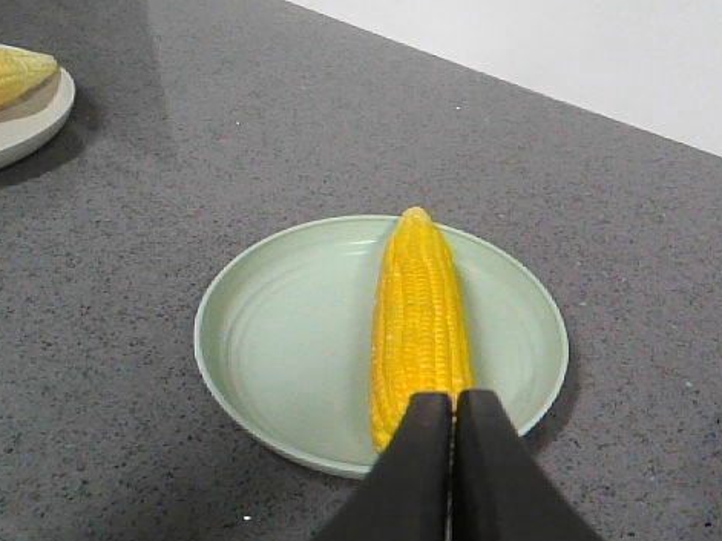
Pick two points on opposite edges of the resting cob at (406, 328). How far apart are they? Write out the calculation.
Actual size ≈ 4.6 cm
Opposite edges: (373, 328), (465, 328)
Apparent size = 465 − 373 = 92 px
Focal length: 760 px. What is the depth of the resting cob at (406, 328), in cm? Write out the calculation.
Distance from the camera = focal length × actual size ÷ apparent size = 760 × 4.6 ÷ 92 = 38.0 cm
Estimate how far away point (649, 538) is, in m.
0.327
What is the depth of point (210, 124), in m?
0.589
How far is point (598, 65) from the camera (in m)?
0.682
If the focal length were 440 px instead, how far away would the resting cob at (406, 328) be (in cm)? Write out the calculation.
Distance from the camera = focal length × actual size ÷ apparent size = 440 × 4.6 ÷ 92 = 22.0 cm
